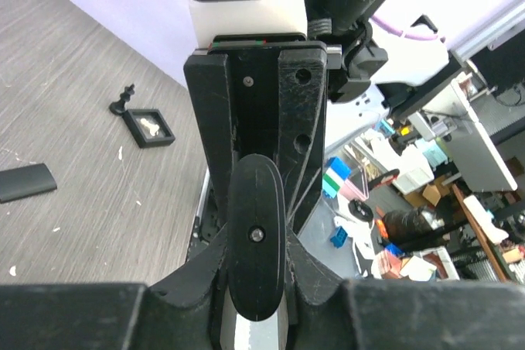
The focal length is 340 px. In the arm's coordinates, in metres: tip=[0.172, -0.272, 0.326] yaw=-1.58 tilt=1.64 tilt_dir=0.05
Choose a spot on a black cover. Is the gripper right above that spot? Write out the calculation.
Black cover: at (28, 181)
Going straight down, the gripper lands: below the image
Offset right in the image ~ -0.108 m
Offset up in the image ~ 0.196 m
Image right, in the arm's axes = (cos(yaw), sin(yaw)) = (cos(-1.58), sin(-1.58)) = (-0.009, -1.000)
Image up, in the arm's axes = (-sin(yaw), cos(yaw)) = (1.000, -0.009)
Move = offset right * image right + offset up * image up = -0.108 * (-0.009, -1.000) + 0.196 * (1.000, -0.009) = (0.197, 0.106) m
New position = tip + move = (0.172, -0.272) + (0.197, 0.106) = (0.369, -0.166) m
Distance to move = sqrt(0.197**2 + 0.106**2) = 0.224 m
Lined up (within 0.02 m)? 0.224 >= 0.02, so no
